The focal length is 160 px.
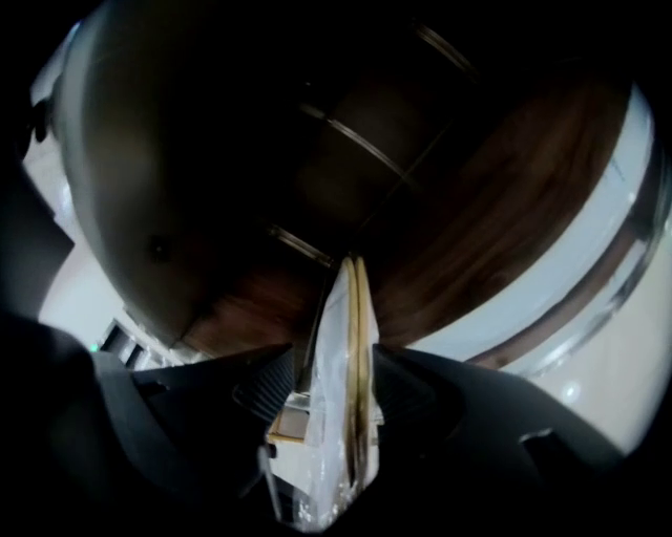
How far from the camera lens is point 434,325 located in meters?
0.12

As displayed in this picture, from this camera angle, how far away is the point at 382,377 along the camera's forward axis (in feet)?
0.26

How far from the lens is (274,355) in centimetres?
7.2

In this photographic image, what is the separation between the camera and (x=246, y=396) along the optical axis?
0.05m

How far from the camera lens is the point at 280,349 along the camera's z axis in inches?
3.18

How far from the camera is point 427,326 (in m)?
0.12

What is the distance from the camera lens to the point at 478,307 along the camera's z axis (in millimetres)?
91
